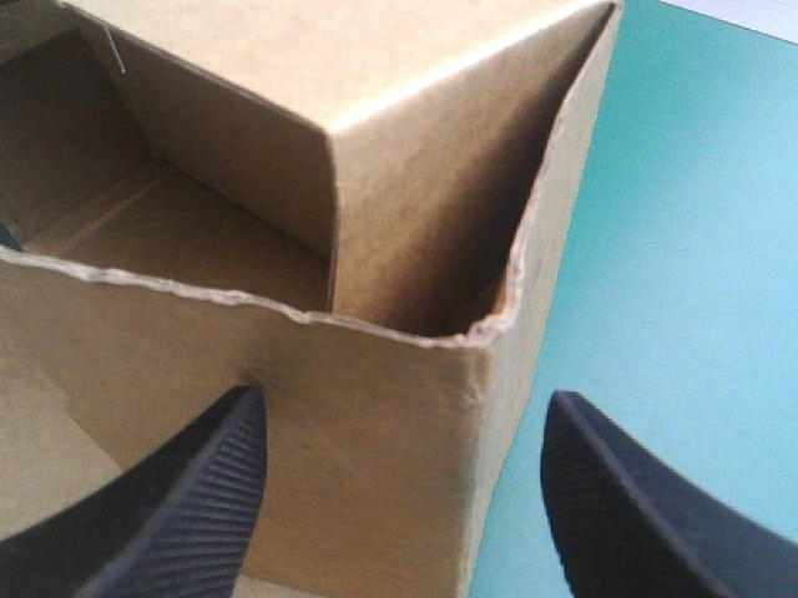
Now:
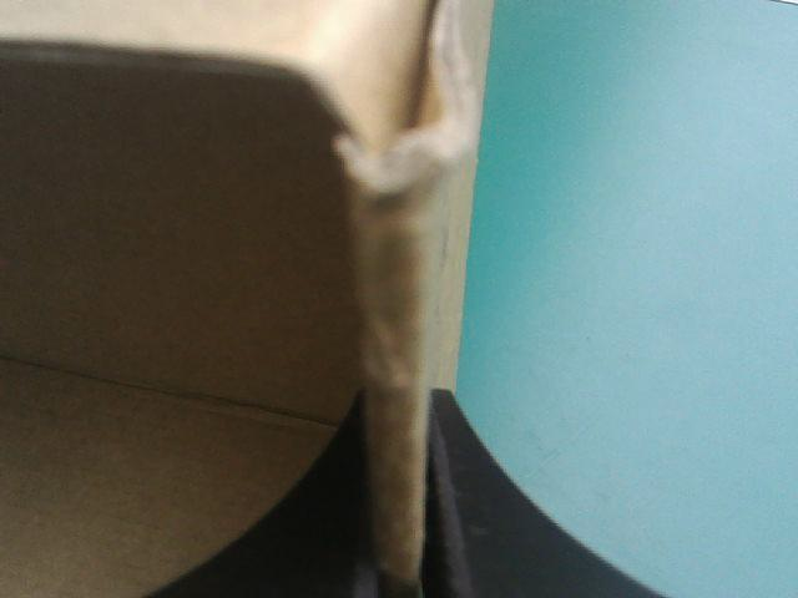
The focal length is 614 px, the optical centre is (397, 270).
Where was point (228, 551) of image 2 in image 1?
on the gripper
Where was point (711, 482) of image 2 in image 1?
[732, 437]
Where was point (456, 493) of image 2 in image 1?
on the gripper
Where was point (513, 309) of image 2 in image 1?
[591, 283]
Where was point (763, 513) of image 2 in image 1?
[770, 466]
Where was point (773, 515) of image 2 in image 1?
[778, 469]
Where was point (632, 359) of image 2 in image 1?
[684, 337]
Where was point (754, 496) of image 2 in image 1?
[766, 453]
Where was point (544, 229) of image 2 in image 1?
[627, 226]
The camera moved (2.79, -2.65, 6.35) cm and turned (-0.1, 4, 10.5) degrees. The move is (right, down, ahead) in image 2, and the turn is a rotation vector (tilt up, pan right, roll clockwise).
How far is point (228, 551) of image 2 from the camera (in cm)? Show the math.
Match in image 1: it moves with the camera, so can't triangulate
Depth by eye ≈ 6.8 cm
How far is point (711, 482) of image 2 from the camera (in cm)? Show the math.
Match in image 1: (732, 437)
Lens distortion: small
With the camera's turn undone = (732, 437) rotated by (0.1, -4, -10.5) degrees = (702, 372)
Shift in y = 372 − 482 = -110 px
Pixels from centre = 372 − 270 = 102 px
Depth = (focal length × move down − pixels from centre × move ahead) / shift = (614 × (-2.65) − 102 × 6.35) / (-110) = (-1627.1 − 647.7) / (-110) = -2274.8 / (-110) = 20.7 cm
